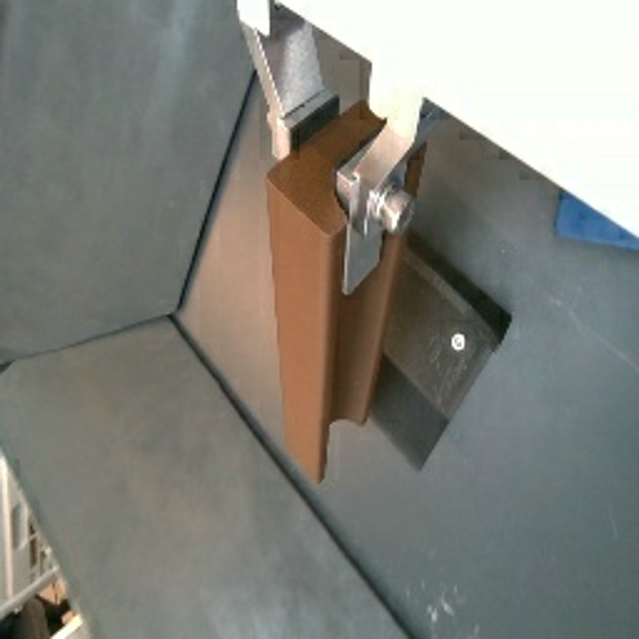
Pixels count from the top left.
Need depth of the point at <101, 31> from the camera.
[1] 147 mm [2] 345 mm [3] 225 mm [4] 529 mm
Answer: 2
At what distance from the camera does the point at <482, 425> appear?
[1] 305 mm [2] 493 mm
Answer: 1
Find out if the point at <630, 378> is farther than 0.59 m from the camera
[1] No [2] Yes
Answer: 1
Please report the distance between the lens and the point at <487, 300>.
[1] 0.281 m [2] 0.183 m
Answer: 1
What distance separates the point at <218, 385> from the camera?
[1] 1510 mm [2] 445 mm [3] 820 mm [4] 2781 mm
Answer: 2
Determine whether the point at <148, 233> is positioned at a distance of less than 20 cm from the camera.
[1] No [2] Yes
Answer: 1
